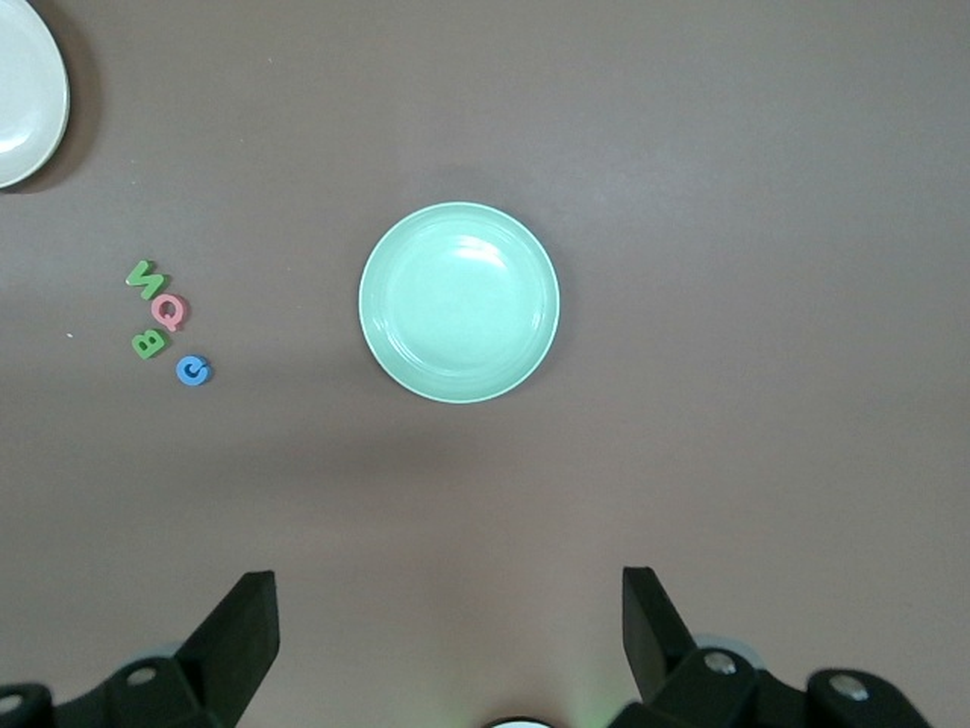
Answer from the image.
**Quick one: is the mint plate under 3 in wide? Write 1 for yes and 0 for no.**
0

